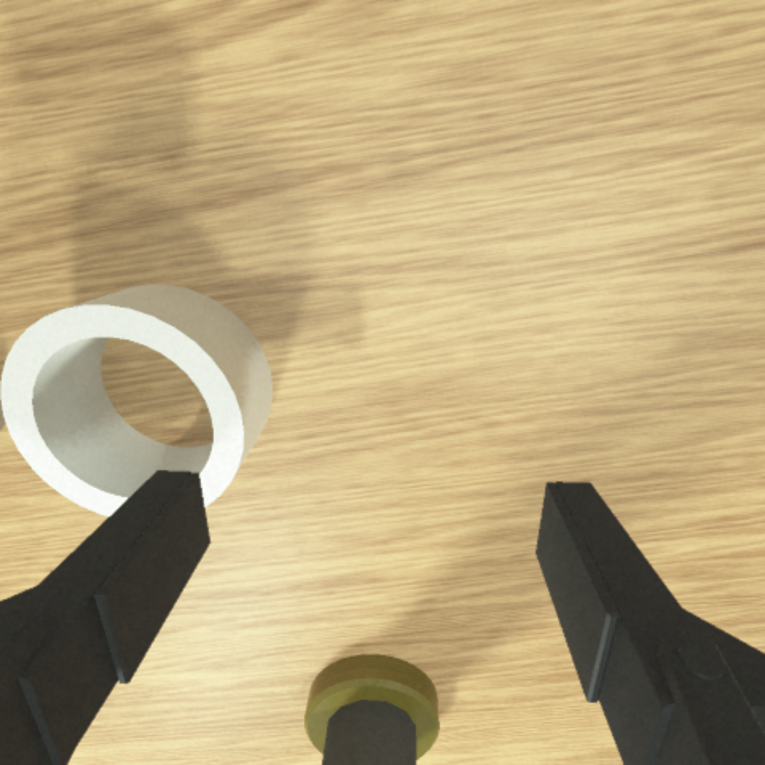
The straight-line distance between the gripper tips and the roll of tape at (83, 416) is 195 millimetres.
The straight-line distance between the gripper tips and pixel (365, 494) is 171 millimetres.
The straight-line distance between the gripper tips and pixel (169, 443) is 197 millimetres.
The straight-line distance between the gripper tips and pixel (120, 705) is 362 millimetres.
